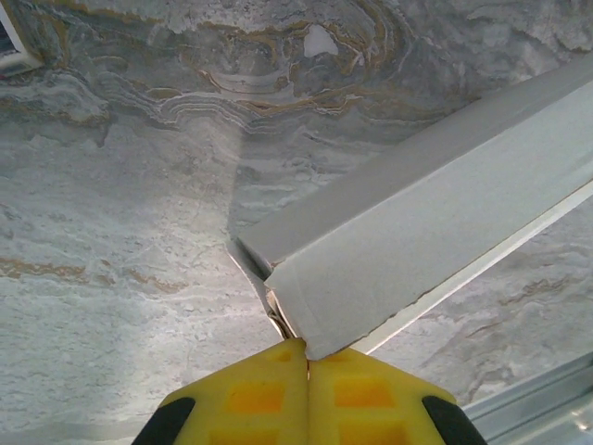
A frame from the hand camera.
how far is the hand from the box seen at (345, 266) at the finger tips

26 mm

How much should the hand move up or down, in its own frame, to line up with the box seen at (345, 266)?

up 22 mm

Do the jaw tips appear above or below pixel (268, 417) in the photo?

above

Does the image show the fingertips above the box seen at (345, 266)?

no

